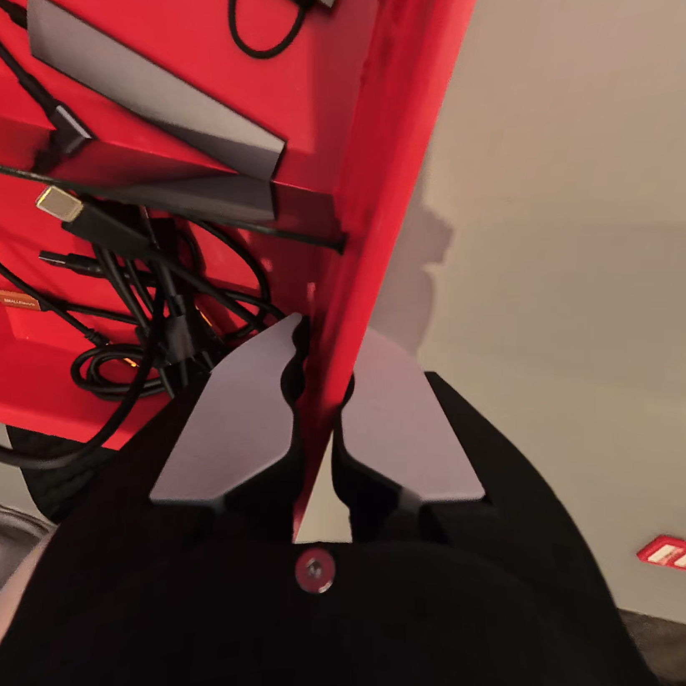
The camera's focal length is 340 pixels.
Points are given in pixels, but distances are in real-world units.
Now find how far point (388,12) is from point (582,235). 0.125 meters.
Now find how far point (387,87) is from point (13,244). 0.207 meters.
Now find how far point (334,260) is from point (197,177). 0.062 meters.
